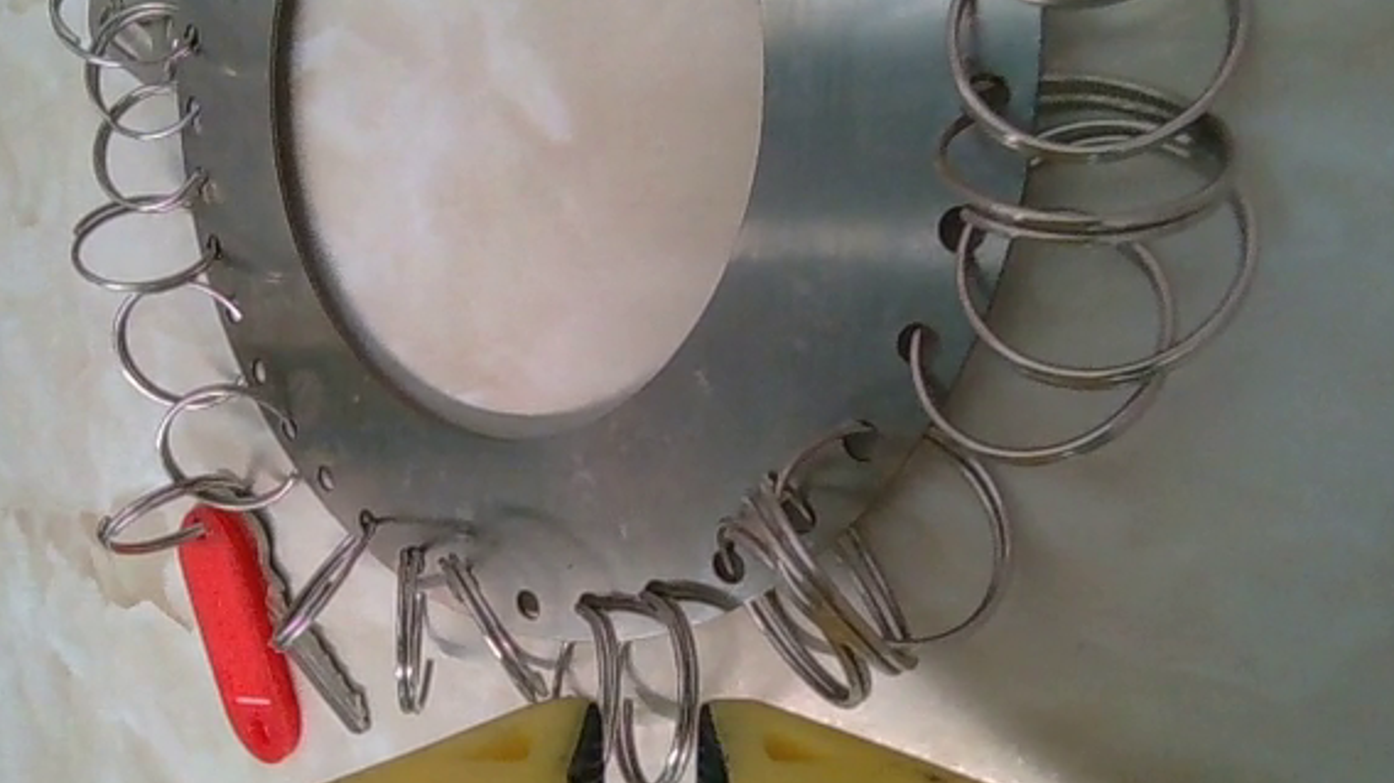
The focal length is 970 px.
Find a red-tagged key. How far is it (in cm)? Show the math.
Location: (222, 565)
Edges: (210, 506), (269, 762)
Apparent size = sqrt((269 - 210)^2 + (762 - 506)^2) = 263 px
Actual size ≈ 4.9 cm
Depth = focal length * actual size / apparent size = 970 * 4.9 / 263 = 18.1 cm
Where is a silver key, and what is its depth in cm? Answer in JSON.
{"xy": [310, 651], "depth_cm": 16.6}
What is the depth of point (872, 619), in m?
0.102
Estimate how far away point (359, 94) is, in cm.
14.0
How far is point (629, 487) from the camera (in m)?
0.116
